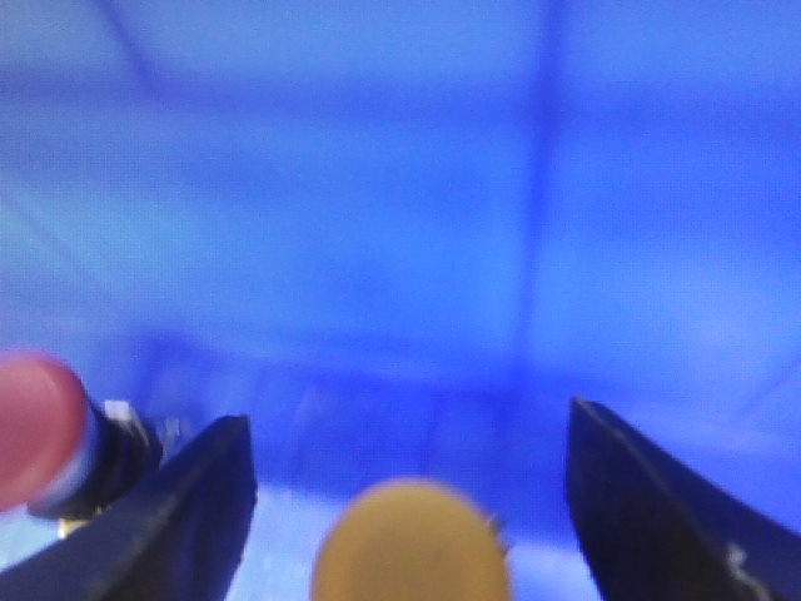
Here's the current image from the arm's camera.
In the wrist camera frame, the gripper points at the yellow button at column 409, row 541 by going down.
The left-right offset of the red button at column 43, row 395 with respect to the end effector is eight centimetres to the left.
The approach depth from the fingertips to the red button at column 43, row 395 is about three centimetres.
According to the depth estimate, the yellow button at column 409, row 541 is twelve centimetres from the camera.
